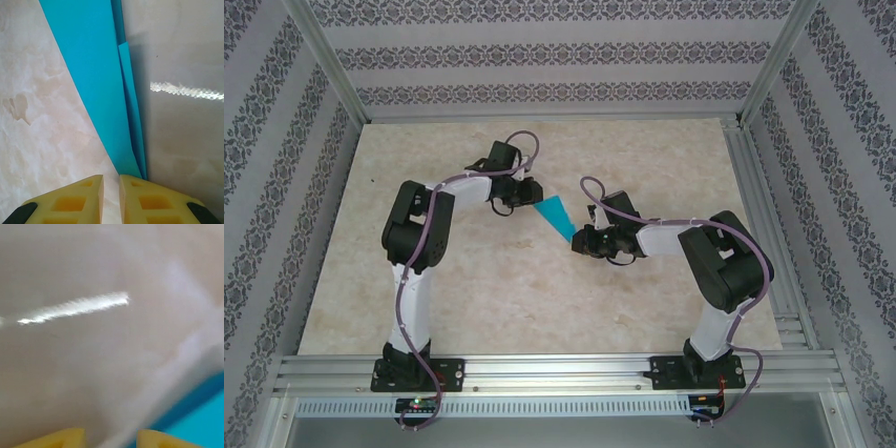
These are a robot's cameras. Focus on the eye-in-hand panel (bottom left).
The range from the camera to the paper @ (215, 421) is 11.7 centimeters.
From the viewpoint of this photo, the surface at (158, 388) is 10.8 centimeters away.
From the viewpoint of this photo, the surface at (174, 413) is 11.2 centimeters away.
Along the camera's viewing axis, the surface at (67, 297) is 8.9 centimeters out.
